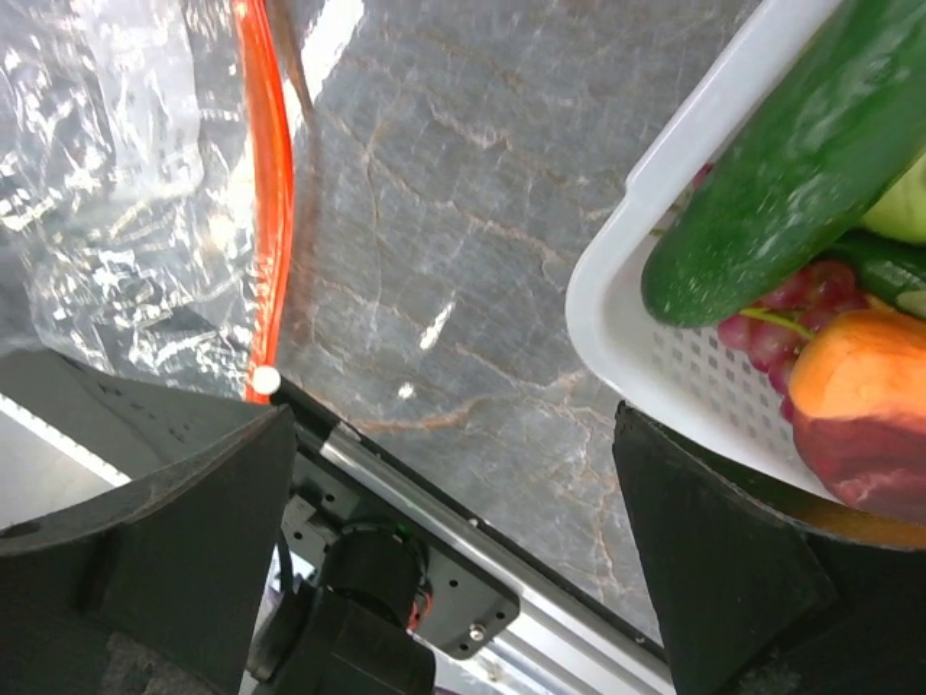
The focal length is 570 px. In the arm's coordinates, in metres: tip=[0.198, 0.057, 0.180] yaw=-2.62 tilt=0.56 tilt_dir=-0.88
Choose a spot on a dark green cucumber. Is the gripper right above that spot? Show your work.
Dark green cucumber: pixel (837, 131)
Where the gripper would land: (487, 289)
Offset right in the picture ≈ 0.103 m
Offset up in the picture ≈ 0.075 m
Picture right, in the arm's axes = (cos(yaw), sin(yaw)) = (cos(-2.62), sin(-2.62)) = (-0.867, -0.498)
Picture up, in the arm's axes = (-sin(yaw), cos(yaw)) = (0.498, -0.867)
Move = offset right × picture right + offset up × picture up = 0.103 × (-0.867, -0.498) + 0.075 × (0.498, -0.867) = (-0.052, -0.116) m
Target = tip + move = (0.198, 0.057) + (-0.052, -0.116) = (0.146, -0.059) m
Length of the move = √((-0.052)² + (-0.116)²) = 0.127 m
Lined up (within 0.02 m)? 0.127 ≥ 0.02, so no
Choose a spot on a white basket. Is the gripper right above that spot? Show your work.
White basket: pixel (702, 390)
Where the gripper would land: (487, 289)
Offset right in the picture ≈ 0.093 m
Offset up in the picture ≈ -0.022 m
Picture right, in the arm's axes = (cos(yaw), sin(yaw)) = (cos(-2.62), sin(-2.62)) = (-0.867, -0.498)
Picture up, in the arm's axes = (-sin(yaw), cos(yaw)) = (0.498, -0.867)
Move = offset right × picture right + offset up × picture up = 0.093 × (-0.867, -0.498) + (-0.022) × (0.498, -0.867) = (-0.092, -0.027) m
Target = tip + move = (0.198, 0.057) + (-0.092, -0.027) = (0.106, 0.030) m
Length of the move = √((-0.092)² + (-0.027)²) = 0.096 m
Lined up (within 0.02 m)? 0.096 ≥ 0.02, so no
